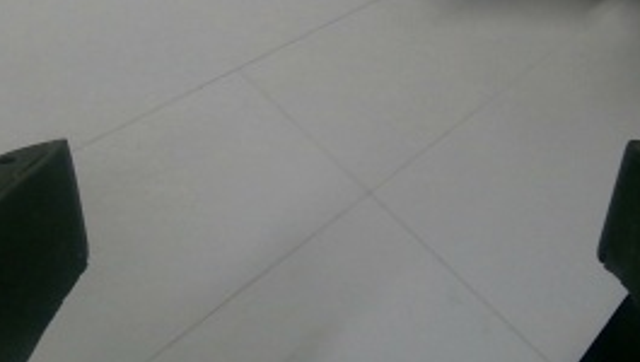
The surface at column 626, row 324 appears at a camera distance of 0.22 m.
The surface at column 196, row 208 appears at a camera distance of 0.21 m.
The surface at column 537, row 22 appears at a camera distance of 0.33 m.
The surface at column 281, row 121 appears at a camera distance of 0.25 m.
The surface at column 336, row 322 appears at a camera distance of 0.20 m.
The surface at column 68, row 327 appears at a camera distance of 0.18 m.
